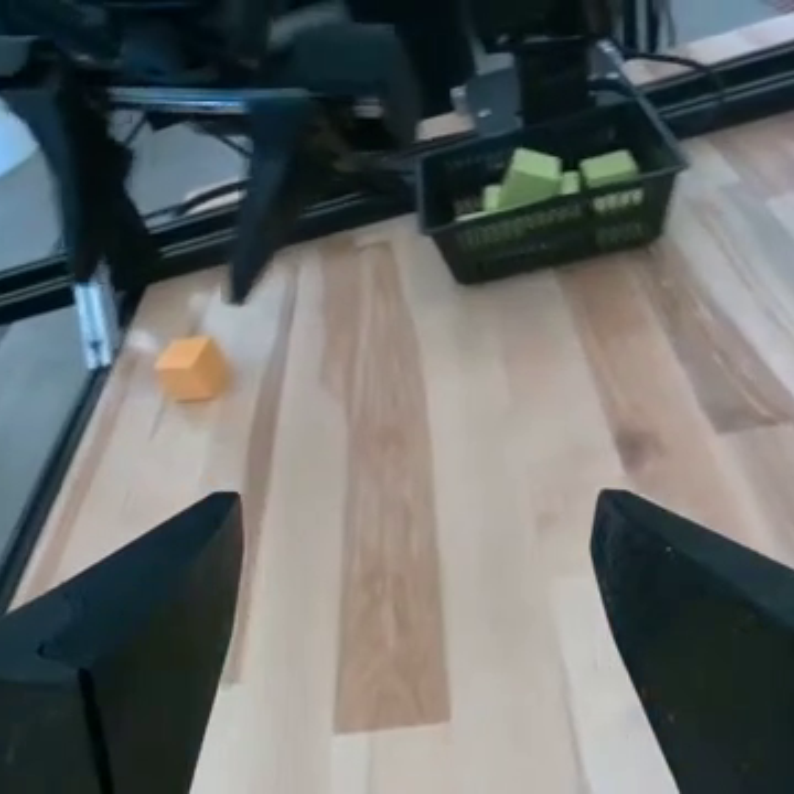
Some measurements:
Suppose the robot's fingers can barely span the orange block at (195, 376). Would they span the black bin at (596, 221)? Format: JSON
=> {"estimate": "no"}
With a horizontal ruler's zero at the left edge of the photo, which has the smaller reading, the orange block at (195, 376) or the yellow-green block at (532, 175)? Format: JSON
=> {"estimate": "the orange block"}
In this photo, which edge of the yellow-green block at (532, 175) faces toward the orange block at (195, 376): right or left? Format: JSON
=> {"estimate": "left"}
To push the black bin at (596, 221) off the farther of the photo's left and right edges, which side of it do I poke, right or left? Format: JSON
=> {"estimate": "right"}
